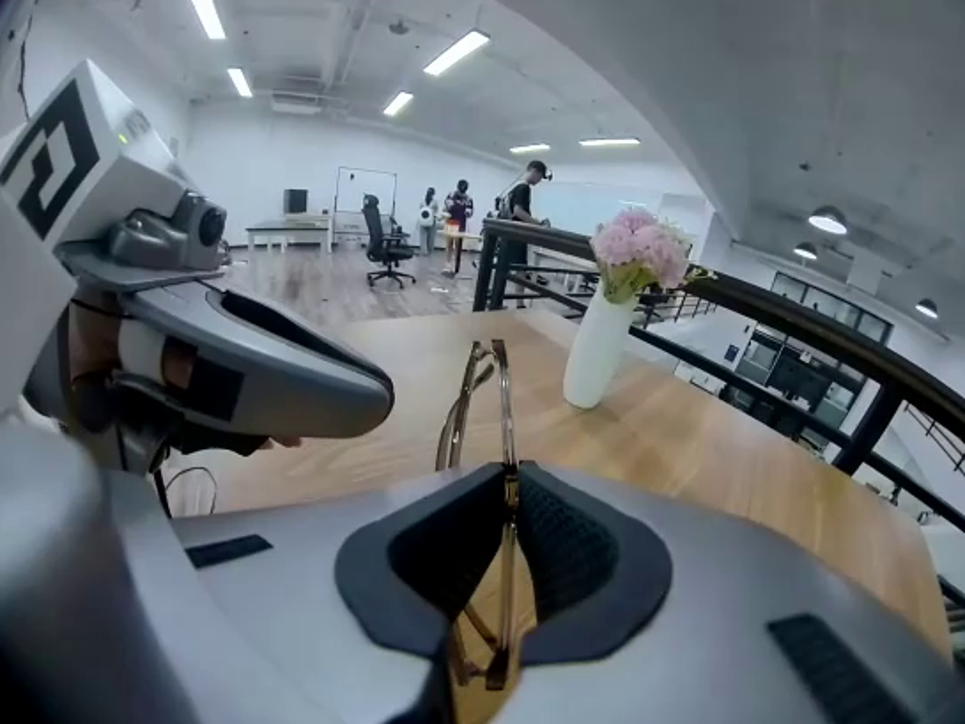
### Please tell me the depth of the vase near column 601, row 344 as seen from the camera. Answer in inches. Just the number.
14.4

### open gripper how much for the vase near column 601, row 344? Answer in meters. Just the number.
0.069

